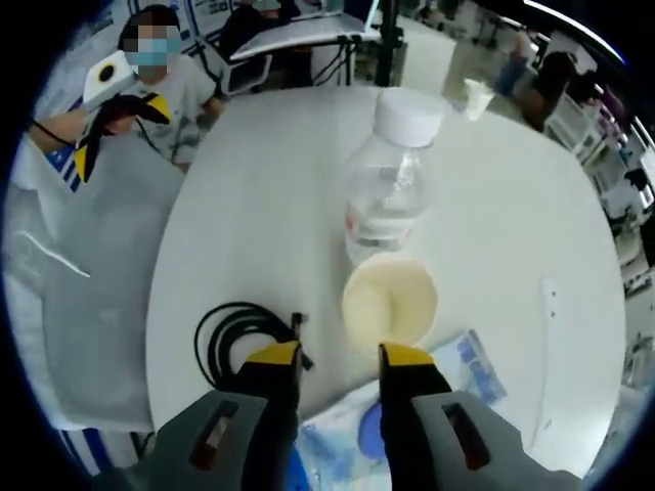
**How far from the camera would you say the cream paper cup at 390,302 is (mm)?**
217

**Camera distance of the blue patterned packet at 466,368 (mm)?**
177

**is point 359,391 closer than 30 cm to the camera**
Yes

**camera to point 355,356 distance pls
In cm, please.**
19.8

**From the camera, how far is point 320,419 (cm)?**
15.8

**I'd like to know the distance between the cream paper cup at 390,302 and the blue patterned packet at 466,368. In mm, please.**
117

